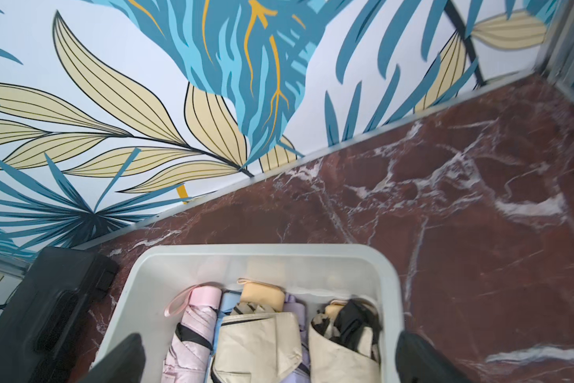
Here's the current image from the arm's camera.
The gripper tips — how far from the storage box near (321, 272), in centimetres? 18.7 cm
